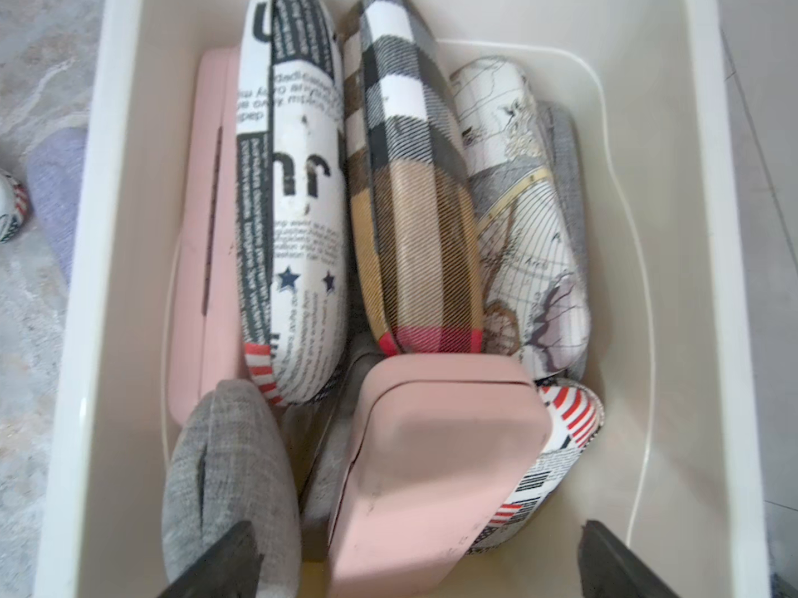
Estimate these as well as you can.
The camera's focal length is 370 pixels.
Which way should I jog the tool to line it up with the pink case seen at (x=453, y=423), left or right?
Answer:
Right
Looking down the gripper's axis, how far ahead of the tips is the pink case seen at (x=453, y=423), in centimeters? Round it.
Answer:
About 4 centimeters
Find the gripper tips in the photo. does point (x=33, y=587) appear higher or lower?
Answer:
Lower
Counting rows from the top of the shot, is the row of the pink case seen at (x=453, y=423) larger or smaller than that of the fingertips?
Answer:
Smaller
